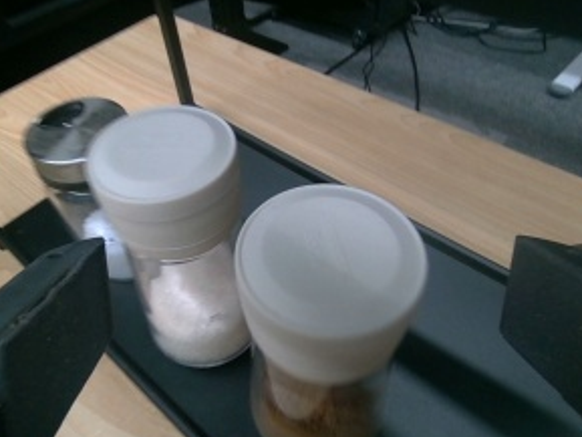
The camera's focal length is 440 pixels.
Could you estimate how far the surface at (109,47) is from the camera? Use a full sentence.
The surface at (109,47) appears at a camera distance of 51.6 centimeters.
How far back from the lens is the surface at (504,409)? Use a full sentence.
Looking through the camera, the surface at (504,409) is about 23.1 centimeters away.
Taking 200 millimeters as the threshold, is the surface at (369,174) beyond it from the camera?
Yes
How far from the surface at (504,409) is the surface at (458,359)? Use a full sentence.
The segment joining the surface at (458,359) and the surface at (504,409) has a length of 3.2 centimeters.
